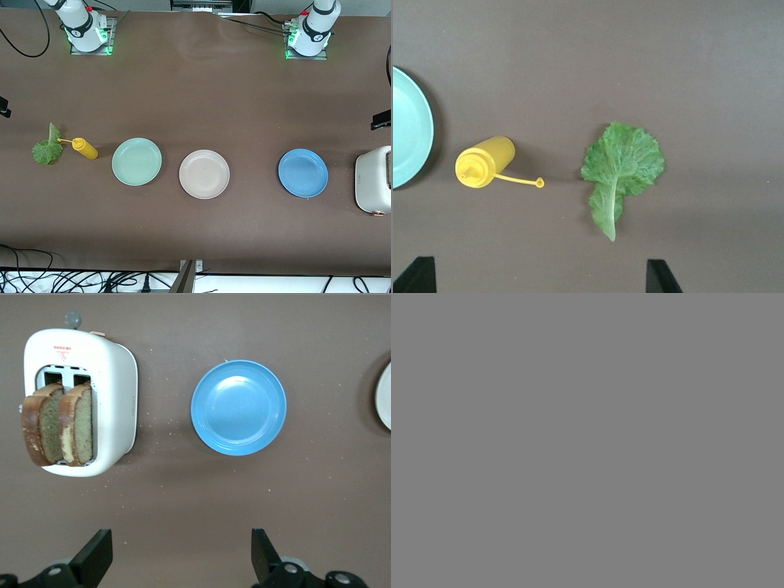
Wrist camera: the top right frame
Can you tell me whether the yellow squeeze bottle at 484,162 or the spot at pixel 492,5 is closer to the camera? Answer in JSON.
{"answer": "yellow squeeze bottle at 484,162"}
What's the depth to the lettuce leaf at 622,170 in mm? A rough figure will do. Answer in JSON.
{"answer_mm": 539}
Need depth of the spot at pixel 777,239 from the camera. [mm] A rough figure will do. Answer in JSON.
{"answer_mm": 587}
